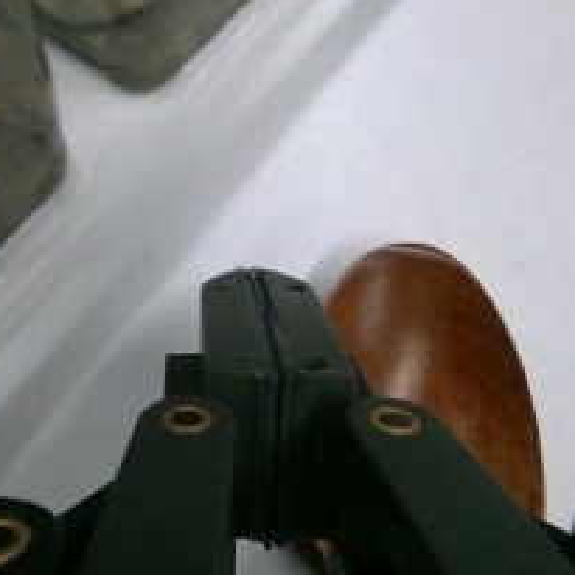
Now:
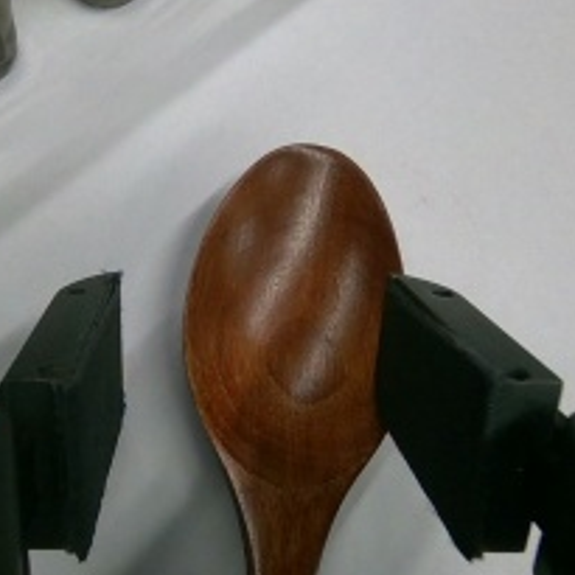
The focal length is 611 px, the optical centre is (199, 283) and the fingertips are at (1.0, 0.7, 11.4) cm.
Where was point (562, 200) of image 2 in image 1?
out of view
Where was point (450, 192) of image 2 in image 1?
[547, 252]
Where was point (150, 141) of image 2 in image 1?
[222, 242]
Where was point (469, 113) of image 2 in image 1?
[553, 154]
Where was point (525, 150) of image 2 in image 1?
out of view
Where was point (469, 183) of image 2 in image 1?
[566, 238]
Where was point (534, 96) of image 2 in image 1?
out of view
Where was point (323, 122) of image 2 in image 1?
[401, 190]
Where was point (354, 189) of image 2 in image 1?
[458, 285]
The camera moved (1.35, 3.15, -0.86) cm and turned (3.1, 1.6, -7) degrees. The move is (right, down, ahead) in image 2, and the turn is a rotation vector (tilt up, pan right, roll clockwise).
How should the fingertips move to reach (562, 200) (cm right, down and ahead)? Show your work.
In image 1: out of view, so can't triangulate
Estimated depth ≈ 14.9 cm
Right of the camera = (x − centre x) × depth / focal length = (562 − 199) × 14.9 / 611 = 8.9 cm
Down from the camera = (y − centre y) × depth / focal length = (200 − 283) × 14.9 / 611 = -2.0 cm
From the fingertips = (right, down, depth) − fingertips = (8.9, -2.0, 14.9) − (1.0, 0.7, 11.4) = (7.9, -2.7, 3.5) cm
Between the fingers? no
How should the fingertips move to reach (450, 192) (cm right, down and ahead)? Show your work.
In image 1: (547, 252)
Lens distortion: small
Without the rotation = (547, 252) rotated by (-3.1, -1.6, 7) degrees = (524, 326)
Disparity in y = 326 − 192 = 134 px
Pixels from centre = 326 − 283 = 43 px
Depth = (focal length × move down − pixels from centre × move ahead) / disparity = (611 × 3.15 − 43 × (-0.86)) / 134 = (1924.65 − (-36.98)) / 134 = 1961.63 / 134 = 14.6 cm
Right of the camera = (x − centre x) × depth / focal length = (450 − 199) × 14.6 / 611 = 6.0 cm
Down from the camera = (y − centre y) × depth / focal length = (192 − 283) × 14.6 / 611 = -2.2 cm
From the fingertips = (right, down, depth) − fingertips = (6.0, -2.2, 14.6) − (1.0, 0.7, 11.4) = (5.0, -2.9, 3.2) cm
Between the fingers? no
